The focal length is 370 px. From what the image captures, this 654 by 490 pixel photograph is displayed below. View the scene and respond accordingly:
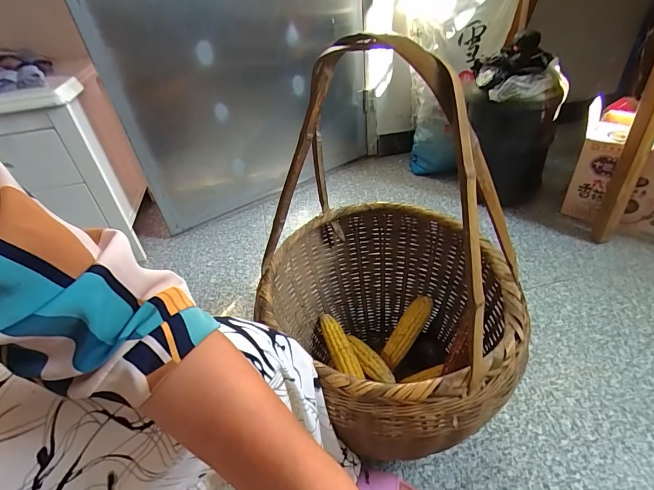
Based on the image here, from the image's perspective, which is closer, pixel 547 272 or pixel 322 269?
pixel 322 269

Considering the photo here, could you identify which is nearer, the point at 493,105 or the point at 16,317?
the point at 16,317

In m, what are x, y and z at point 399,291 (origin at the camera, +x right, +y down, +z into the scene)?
(0.157, 0.100, 0.813)

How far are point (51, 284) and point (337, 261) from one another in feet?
1.976

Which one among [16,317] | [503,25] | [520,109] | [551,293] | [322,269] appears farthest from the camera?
[503,25]

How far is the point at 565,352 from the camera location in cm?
76.7

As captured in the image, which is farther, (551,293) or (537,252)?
(537,252)

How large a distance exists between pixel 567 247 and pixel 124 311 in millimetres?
1097

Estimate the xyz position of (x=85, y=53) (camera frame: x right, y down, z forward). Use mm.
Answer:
(-540, -428, 837)

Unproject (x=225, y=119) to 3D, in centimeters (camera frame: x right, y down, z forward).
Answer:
(-29.1, -36.1, 107.7)

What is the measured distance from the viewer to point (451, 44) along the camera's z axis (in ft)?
4.086

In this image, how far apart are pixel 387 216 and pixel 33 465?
603 millimetres

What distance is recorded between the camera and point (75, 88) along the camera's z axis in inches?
33.51

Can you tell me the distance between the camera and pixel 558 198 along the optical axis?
1.198 meters

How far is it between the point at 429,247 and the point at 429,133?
2.352 feet

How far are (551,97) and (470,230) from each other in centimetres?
85.9

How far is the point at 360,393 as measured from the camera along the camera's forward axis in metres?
0.416

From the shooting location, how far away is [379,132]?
1.501m

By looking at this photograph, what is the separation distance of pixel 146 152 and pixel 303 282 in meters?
0.602

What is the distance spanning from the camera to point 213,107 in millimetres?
1065

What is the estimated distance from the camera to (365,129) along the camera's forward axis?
1502 millimetres

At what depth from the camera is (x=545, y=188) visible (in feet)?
4.007

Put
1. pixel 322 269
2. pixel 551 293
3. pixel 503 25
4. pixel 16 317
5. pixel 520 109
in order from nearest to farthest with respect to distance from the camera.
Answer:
1. pixel 16 317
2. pixel 322 269
3. pixel 551 293
4. pixel 520 109
5. pixel 503 25
